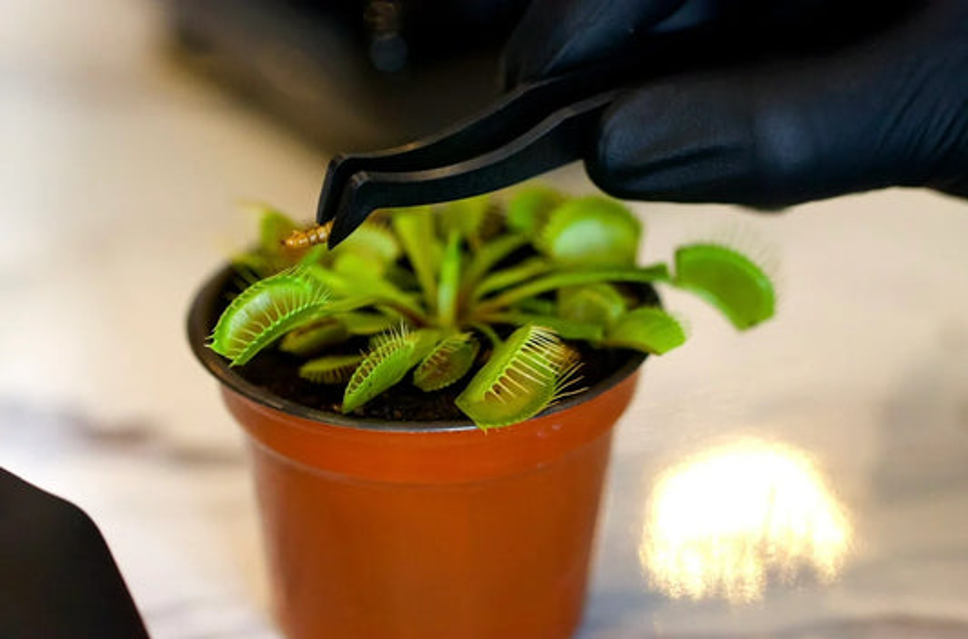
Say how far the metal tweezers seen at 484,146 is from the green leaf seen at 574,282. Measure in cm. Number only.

3.9

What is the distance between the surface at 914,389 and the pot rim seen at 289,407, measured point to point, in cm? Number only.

18.5

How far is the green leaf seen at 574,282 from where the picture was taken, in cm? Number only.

29.6

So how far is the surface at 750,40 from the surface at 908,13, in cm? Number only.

2.9

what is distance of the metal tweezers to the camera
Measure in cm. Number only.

27.1

